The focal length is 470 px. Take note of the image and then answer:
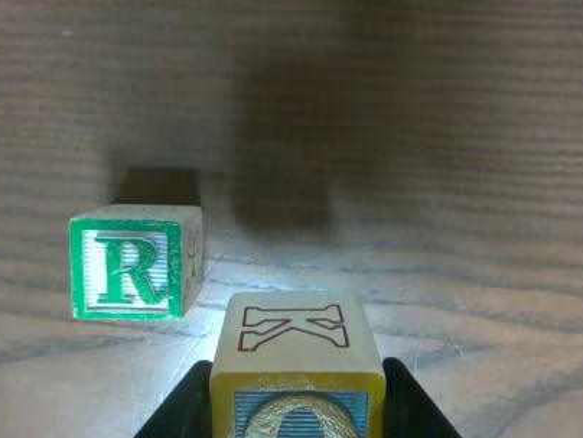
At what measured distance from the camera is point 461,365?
16.0 cm

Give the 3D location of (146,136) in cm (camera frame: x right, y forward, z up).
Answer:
(-4.6, 14.7, 2.6)

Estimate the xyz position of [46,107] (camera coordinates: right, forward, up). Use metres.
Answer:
(-0.077, 0.145, 0.035)

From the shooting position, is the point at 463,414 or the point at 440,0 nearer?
the point at 440,0

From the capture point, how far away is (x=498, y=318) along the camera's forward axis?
15.8 centimetres

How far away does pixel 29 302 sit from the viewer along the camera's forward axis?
154mm

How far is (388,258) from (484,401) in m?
0.06

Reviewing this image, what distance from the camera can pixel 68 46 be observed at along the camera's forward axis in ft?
0.47

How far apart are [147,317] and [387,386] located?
71 mm

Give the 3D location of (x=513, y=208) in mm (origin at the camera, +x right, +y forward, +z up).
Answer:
(72, 152, 3)

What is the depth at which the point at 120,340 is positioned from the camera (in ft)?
0.52

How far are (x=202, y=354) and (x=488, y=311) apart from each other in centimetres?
9.7

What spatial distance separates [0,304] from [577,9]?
0.21 m

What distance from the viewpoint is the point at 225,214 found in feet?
0.50

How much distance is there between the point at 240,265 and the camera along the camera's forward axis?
154mm

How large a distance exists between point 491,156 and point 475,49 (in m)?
0.03

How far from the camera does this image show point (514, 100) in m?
0.15

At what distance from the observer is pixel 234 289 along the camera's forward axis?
0.508 feet
